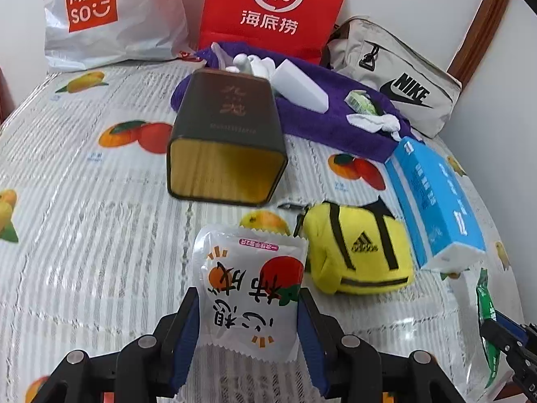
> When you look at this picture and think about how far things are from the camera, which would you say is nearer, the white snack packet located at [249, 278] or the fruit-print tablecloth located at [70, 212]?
The white snack packet.
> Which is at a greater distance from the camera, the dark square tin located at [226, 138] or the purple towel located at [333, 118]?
The purple towel.
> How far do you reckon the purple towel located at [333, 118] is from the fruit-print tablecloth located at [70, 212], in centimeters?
28.0 centimeters.
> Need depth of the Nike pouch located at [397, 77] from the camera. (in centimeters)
36.1 centimeters.
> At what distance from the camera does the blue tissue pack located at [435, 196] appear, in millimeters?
199 millimeters.
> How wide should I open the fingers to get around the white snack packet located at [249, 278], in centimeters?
4.8 centimeters.
